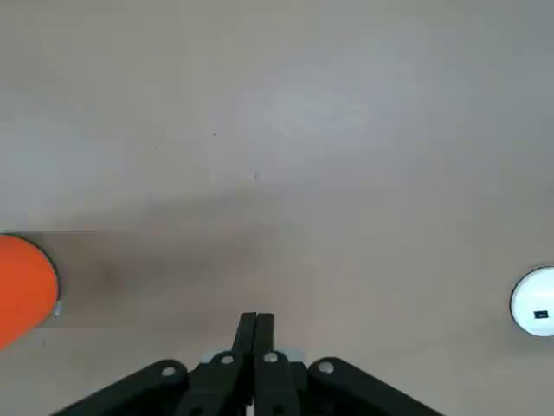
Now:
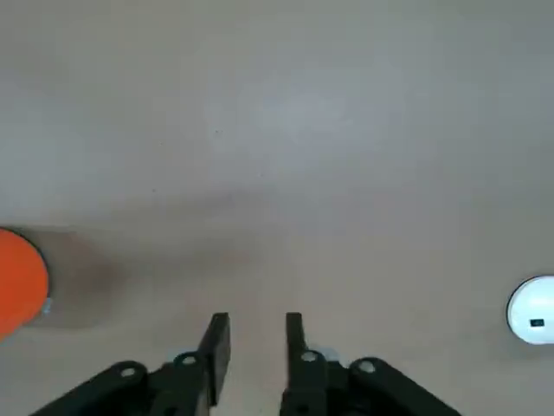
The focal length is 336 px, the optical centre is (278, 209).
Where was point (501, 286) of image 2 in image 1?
[504, 279]
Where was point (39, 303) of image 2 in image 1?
[49, 306]
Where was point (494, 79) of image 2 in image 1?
[491, 71]
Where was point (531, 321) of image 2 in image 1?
[536, 313]
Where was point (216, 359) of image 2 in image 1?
on the gripper
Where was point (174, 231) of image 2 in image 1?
[176, 232]
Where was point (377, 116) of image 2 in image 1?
[374, 112]
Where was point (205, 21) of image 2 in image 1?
[200, 24]
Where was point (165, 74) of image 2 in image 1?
[162, 79]
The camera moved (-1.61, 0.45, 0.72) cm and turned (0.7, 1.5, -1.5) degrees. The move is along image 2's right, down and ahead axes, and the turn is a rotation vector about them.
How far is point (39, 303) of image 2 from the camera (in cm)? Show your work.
Same point in image 1: (49, 306)
Lens distortion: small
With the camera's turn undone = (49, 306) rotated by (-0.7, -1.5, 1.5) degrees = (32, 306)
Disparity in x = 32 - 39 = -7 px, too small to triangulate
Depth by eye ≈ 56.8 cm
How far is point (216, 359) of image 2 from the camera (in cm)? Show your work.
Same point in image 1: it moves with the camera, so can't triangulate
Depth by eye ≈ 12.2 cm
